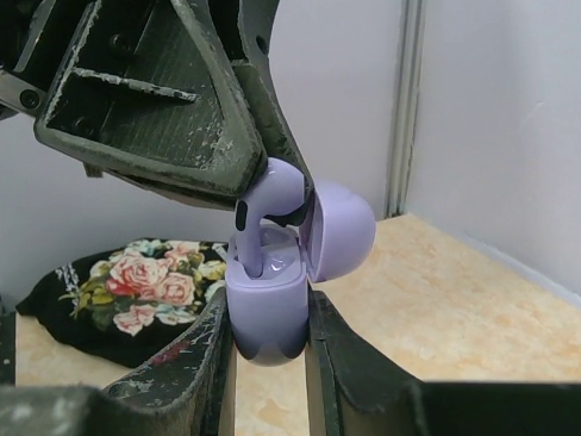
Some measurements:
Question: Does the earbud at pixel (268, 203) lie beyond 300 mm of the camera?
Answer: No

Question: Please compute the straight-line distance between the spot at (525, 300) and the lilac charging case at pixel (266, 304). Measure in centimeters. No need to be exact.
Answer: The distance separating the spot at (525, 300) and the lilac charging case at pixel (266, 304) is roughly 66 cm.

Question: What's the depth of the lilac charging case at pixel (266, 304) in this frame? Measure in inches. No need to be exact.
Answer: Measured from the camera, the lilac charging case at pixel (266, 304) is 4 in away.

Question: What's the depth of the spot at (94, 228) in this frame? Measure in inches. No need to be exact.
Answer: The z-distance from the camera to the spot at (94, 228) is 28 in.

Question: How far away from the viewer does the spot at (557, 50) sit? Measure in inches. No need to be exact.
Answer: The distance from the camera to the spot at (557, 50) is 25 in.

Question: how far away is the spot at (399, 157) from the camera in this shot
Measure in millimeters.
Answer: From the lens, the spot at (399, 157) is about 928 mm away.

